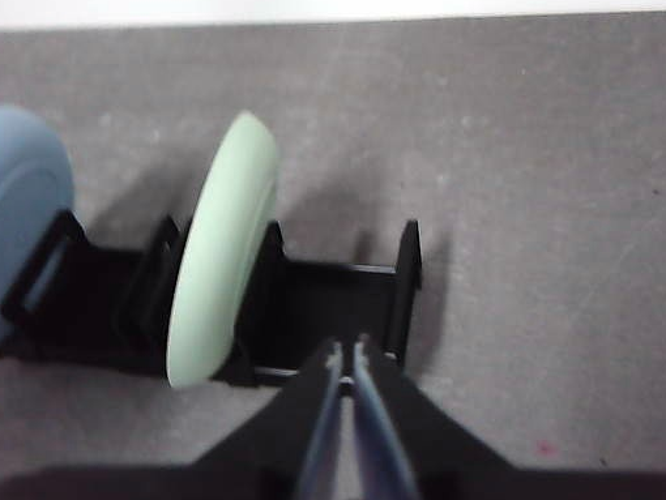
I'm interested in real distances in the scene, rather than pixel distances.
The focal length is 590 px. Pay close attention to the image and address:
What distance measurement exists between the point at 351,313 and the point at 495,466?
40.8 centimetres

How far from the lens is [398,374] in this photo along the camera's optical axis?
0.110 metres

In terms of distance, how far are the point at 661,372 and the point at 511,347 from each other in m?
0.104

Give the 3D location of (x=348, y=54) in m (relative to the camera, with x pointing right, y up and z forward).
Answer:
(0.018, 0.241, 0.718)

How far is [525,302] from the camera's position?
0.473m

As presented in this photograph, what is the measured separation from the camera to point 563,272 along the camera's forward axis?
1.589 feet

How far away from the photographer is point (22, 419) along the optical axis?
0.482 meters

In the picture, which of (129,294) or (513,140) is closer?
(129,294)

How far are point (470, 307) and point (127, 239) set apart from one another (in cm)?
33.9

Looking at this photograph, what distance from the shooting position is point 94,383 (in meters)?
0.492

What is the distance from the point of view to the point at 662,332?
0.439 meters

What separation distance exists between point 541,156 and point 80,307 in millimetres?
450

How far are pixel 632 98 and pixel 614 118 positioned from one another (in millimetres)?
36

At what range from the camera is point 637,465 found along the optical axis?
38.8cm

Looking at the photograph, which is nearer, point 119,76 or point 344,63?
point 344,63

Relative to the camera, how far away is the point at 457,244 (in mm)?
520

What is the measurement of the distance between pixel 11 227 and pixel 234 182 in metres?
0.218

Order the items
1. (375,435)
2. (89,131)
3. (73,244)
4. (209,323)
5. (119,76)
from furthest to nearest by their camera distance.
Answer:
(119,76) → (89,131) → (73,244) → (209,323) → (375,435)

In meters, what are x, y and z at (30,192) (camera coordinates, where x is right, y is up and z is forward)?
(-0.232, 0.044, 0.461)

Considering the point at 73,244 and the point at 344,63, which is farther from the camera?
the point at 344,63

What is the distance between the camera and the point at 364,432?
0.365ft

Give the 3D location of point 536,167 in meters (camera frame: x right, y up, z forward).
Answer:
(0.195, 0.079, 0.559)

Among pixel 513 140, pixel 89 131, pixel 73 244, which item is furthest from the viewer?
pixel 89 131
